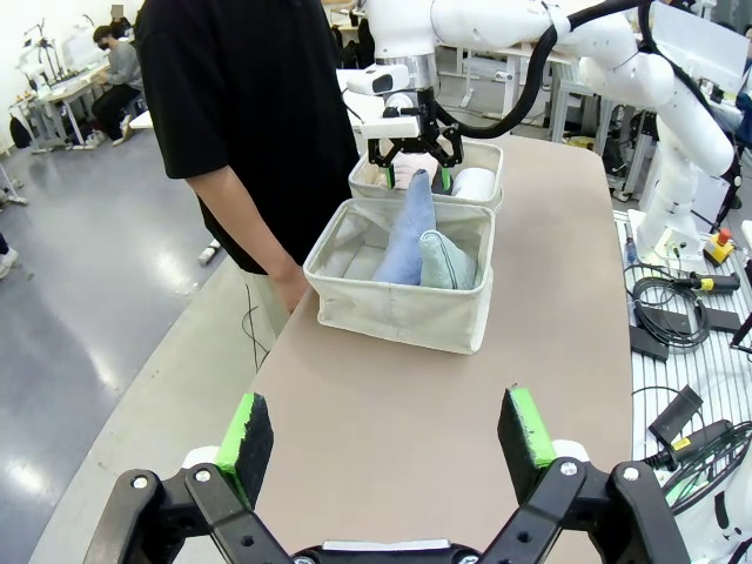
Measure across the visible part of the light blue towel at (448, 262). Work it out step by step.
Real size ≈ 6.9 cm
Edge pixels: (448, 239), (448, 288)
Size in pixels = 288 − 239 = 49 px
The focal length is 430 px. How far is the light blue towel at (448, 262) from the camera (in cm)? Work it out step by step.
Distance from the camera = focal length × real size ÷ size in pixels = 430 × 6.9 ÷ 49 = 60.6 cm
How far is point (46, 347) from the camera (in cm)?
185.6
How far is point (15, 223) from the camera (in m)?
2.792
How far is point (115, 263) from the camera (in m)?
2.295
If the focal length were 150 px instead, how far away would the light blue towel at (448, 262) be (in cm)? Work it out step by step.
Distance from the camera = focal length × real size ÷ size in pixels = 150 × 6.9 ÷ 49 = 21.1 cm
